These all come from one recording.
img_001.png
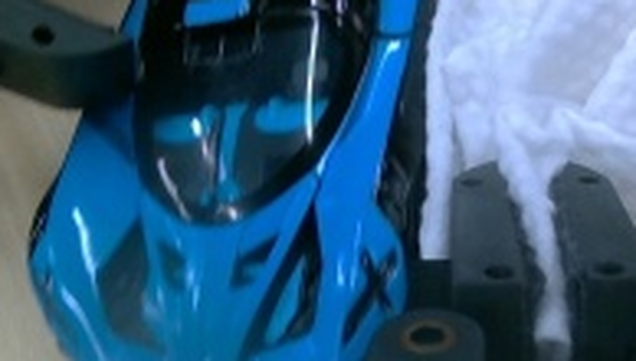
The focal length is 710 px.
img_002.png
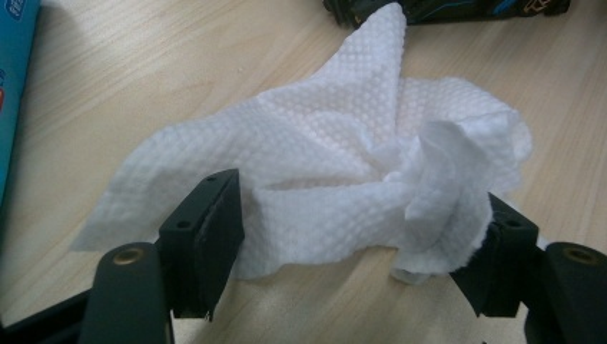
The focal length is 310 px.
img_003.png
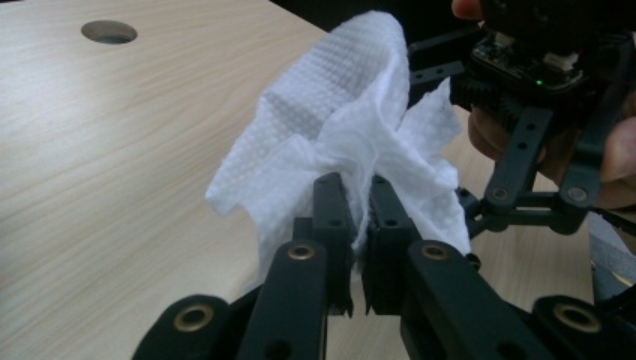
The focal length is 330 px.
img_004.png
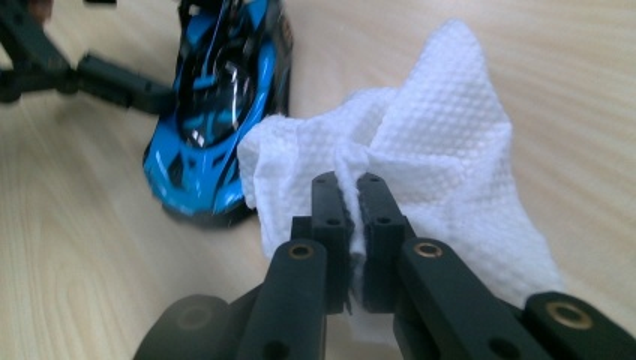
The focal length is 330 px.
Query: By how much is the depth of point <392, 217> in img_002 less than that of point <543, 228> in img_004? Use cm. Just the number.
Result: 3.2
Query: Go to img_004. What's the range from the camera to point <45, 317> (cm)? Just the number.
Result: 15.7
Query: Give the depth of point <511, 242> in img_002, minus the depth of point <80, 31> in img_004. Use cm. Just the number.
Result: -23.4
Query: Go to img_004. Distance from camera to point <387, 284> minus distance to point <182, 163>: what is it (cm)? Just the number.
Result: -7.8
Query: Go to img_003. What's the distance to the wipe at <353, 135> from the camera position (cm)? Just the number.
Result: 10.1
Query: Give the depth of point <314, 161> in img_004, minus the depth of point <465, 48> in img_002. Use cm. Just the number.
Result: -5.3
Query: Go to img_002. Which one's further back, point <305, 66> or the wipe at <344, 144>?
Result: point <305, 66>
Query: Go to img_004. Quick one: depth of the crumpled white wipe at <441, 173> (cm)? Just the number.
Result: 9.7
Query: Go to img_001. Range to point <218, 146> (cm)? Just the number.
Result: 11.4
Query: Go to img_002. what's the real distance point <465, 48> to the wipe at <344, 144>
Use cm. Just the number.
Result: 9.7
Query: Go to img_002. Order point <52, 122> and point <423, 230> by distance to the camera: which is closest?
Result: point <423, 230>
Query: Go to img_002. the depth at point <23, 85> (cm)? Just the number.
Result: 12.3
